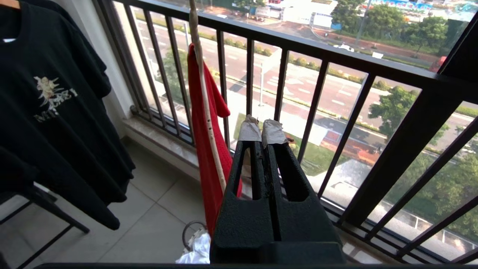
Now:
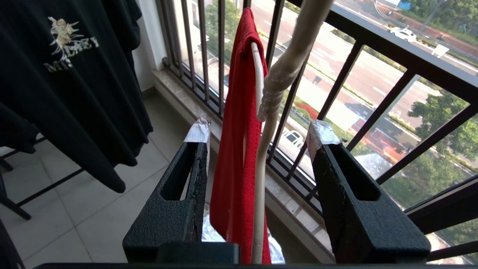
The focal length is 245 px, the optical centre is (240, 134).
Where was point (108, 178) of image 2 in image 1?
[104, 215]
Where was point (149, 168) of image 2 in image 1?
[137, 210]
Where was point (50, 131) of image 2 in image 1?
[48, 174]
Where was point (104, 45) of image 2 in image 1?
[81, 94]
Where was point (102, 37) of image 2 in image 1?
[79, 87]
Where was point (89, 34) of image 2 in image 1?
[68, 86]
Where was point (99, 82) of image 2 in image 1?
[81, 126]
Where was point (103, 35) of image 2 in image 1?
[79, 86]
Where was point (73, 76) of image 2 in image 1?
[60, 123]
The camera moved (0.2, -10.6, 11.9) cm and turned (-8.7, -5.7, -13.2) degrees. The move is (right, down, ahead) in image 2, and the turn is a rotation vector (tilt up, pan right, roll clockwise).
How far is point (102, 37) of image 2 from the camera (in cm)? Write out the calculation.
Same point in image 1: (79, 87)
Lens distortion: small
Without the rotation = (79, 87) rotated by (8.7, 5.7, 13.2) degrees = (123, 18)
Parallax in x = 123 − 102 = 21 px
Pixels from centre = 123 − 240 = -117 px
Depth = (focal length × move right − pixels from centre × move ahead) ÷ parallax = (245 × 0.2 − (-117) × 11.9) ÷ 21 = (49 − (-1392.3)) ÷ 21 = 1441.3 ÷ 21 = 68.6 cm
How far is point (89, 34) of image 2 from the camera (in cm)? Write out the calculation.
Same point in image 1: (68, 86)
Lens distortion: small
Without the rotation = (68, 86) rotated by (8.7, 5.7, 13.2) degrees = (113, 15)
Parallax in x = 113 − 89 = 24 px
Pixels from centre = 113 − 240 = -127 px
Depth = (focal length × move right − pixels from centre × move ahead) ÷ parallax = (245 × 0.2 − (-127) × 11.9) ÷ 24 = (49 − (-1511.3)) ÷ 24 = 1560.3 ÷ 24 = 65.0 cm
